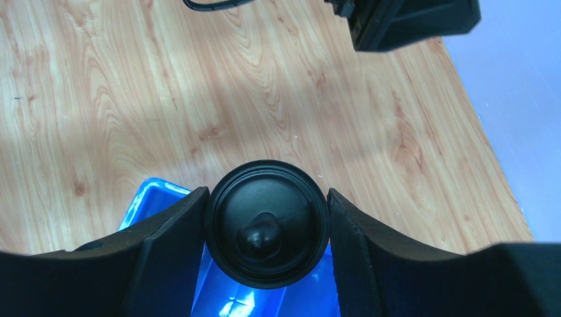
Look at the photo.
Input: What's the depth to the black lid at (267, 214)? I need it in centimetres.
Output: 12.5 centimetres.
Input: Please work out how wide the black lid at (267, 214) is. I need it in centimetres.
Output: 5.8 centimetres.
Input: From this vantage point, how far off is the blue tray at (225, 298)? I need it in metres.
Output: 0.340 metres.
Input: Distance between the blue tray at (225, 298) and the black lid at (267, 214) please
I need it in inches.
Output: 10.5 inches.
